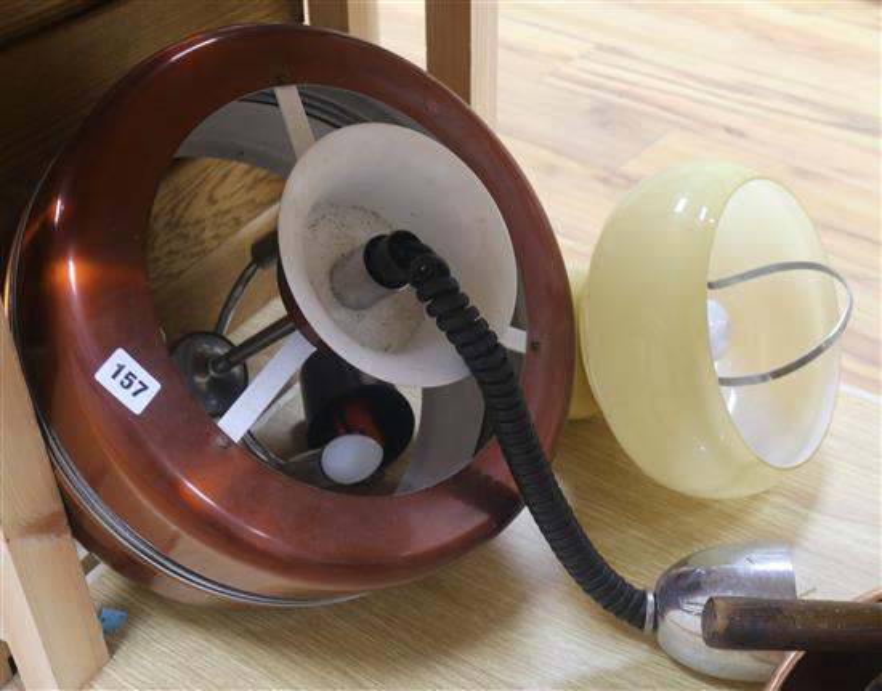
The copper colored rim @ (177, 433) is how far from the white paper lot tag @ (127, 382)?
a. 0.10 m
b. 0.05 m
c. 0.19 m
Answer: b
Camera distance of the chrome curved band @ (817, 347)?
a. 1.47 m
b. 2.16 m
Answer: a
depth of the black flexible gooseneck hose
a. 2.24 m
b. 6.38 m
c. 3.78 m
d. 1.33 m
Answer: d
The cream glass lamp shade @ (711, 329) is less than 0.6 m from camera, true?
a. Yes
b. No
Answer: b
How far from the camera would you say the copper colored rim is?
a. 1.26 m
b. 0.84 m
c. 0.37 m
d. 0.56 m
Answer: a
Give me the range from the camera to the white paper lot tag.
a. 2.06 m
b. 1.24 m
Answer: b
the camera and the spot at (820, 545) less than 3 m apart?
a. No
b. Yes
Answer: b
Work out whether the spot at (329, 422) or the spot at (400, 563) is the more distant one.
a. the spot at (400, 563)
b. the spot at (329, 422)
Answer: b
